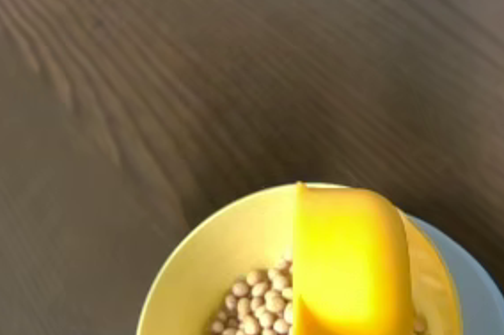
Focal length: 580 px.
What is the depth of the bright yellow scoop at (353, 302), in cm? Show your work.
True size ≈ 2.9 cm
Opposite edges: (295, 301), (411, 303)
Apparent size = √((411 - 295)² + (303 - 301)²) = 116 px
Depth = focal length × true size / apparent size = 580 × 2.9 / 116 = 14.5 cm
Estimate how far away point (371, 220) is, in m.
0.146
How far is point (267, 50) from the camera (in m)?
0.385
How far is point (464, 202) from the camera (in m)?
0.297
